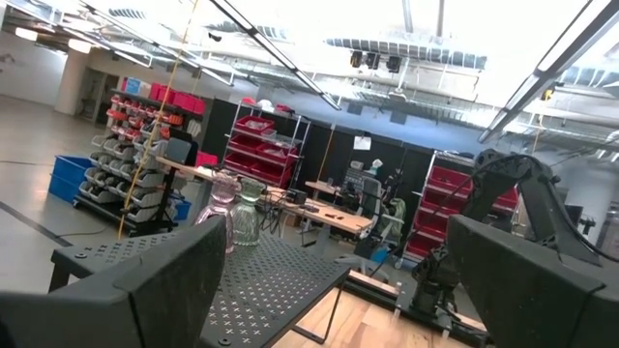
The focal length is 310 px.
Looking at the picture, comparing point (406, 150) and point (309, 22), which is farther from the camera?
point (406, 150)

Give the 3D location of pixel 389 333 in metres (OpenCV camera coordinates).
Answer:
(0.151, 0.308, 0.611)

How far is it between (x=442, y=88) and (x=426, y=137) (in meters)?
0.77

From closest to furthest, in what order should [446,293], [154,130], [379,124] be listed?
[446,293]
[154,130]
[379,124]

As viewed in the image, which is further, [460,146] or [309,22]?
[460,146]

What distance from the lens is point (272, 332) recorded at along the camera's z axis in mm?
263

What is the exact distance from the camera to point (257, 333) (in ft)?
0.83

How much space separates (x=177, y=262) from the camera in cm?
7.3

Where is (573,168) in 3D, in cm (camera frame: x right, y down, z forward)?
(330.4, -10.7, 392.4)

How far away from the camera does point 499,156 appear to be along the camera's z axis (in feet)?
1.88

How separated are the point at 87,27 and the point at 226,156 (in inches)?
111.10

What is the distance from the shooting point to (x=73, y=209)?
9.742ft

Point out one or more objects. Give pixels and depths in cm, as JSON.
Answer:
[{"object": "rack", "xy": [252, 281], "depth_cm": 34.5}]

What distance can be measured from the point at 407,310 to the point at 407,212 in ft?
11.71

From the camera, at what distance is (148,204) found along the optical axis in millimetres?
2794

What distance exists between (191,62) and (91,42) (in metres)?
1.45

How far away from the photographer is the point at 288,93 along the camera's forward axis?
4.93m

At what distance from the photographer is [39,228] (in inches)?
94.23
